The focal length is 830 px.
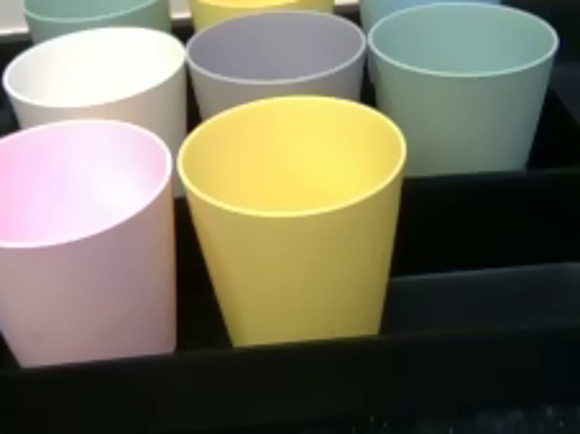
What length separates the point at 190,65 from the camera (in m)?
0.343

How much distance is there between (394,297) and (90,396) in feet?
0.423

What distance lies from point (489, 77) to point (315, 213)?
0.110m

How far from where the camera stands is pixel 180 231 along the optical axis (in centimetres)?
31.3

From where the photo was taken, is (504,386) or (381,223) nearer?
(381,223)

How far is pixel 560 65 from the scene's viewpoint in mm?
491

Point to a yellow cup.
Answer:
(292, 213)

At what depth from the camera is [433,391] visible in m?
0.283

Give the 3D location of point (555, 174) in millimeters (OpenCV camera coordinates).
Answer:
(102, -16, 321)

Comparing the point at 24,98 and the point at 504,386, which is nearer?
the point at 504,386

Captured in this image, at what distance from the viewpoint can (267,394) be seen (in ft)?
0.909

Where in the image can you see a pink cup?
(62,238)

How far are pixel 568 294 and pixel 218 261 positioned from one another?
0.152 meters

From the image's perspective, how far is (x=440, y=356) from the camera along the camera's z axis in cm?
27.2

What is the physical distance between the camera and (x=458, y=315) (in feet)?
1.076

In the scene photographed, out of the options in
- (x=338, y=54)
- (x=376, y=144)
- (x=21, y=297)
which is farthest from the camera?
(x=338, y=54)

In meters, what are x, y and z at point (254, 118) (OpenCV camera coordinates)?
(-0.013, -0.035, 0.296)

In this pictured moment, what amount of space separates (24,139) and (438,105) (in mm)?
154

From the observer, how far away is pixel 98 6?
17.34 inches
